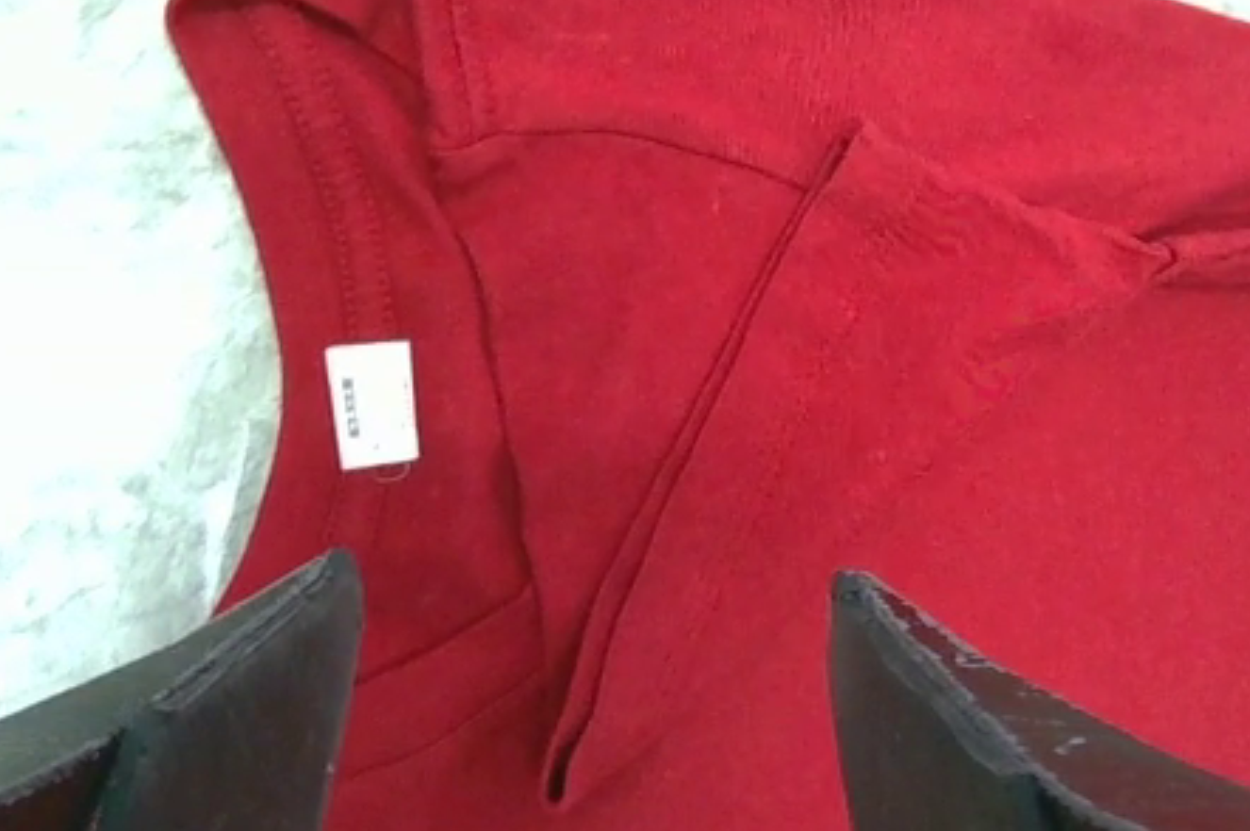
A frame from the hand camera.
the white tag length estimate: 0.027 meters
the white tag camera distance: 0.235 meters
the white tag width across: 0.017 meters
